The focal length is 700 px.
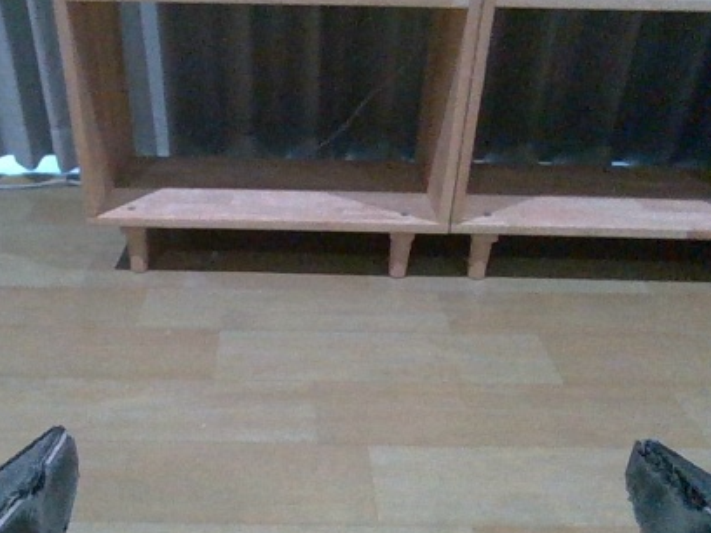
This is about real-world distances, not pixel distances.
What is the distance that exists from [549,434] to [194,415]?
45.2cm

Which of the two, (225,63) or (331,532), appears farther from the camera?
(225,63)

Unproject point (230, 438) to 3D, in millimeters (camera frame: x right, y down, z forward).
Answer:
(-154, 212, 839)

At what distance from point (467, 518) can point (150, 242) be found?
0.813m

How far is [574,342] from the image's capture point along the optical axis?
3.571ft

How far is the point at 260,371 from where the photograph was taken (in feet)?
3.147

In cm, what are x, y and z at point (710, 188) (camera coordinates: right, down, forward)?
(70.5, -15.2, 147.0)

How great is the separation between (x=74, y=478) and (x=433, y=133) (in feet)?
4.167

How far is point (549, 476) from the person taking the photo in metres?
0.829

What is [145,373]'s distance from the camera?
936 millimetres

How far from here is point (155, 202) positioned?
124.5 centimetres

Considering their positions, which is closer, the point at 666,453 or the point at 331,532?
the point at 666,453

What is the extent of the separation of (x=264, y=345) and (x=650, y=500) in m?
0.938

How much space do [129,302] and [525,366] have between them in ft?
2.027

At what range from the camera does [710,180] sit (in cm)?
151.8

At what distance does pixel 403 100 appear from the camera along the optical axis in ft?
5.082

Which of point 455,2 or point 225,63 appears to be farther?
point 225,63

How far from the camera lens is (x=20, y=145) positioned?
1590 mm

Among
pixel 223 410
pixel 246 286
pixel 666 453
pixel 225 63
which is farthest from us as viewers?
pixel 225 63

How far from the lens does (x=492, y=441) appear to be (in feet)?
2.864

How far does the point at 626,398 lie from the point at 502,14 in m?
0.855

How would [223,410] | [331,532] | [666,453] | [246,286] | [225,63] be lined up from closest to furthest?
[666,453] → [331,532] → [223,410] → [246,286] → [225,63]

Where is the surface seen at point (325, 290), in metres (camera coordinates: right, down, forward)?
(-0.053, 0.040, 1.178)
